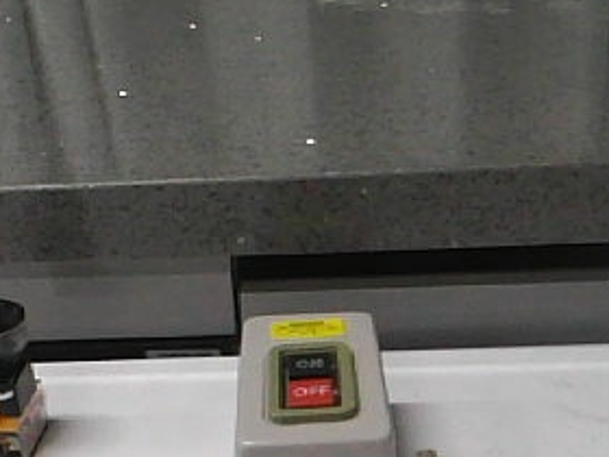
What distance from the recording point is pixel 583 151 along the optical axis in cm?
50.3

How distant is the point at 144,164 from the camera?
0.518 m

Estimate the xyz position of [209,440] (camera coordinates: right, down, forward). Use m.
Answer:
(-0.041, 0.093, 0.464)

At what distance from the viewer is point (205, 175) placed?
0.497 m

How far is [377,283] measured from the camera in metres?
0.525

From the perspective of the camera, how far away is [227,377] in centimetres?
51.3

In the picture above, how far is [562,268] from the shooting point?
0.521m

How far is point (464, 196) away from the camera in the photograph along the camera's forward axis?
49.1cm

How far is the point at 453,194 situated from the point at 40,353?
8.78 inches

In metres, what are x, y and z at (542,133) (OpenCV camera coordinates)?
(0.113, -0.044, 0.530)

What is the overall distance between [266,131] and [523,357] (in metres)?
0.171

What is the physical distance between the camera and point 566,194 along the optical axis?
1.608 feet

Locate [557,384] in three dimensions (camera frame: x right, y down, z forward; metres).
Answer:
(0.115, 0.071, 0.496)

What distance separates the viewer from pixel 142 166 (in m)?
0.515

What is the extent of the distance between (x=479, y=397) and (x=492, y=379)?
0.017 metres
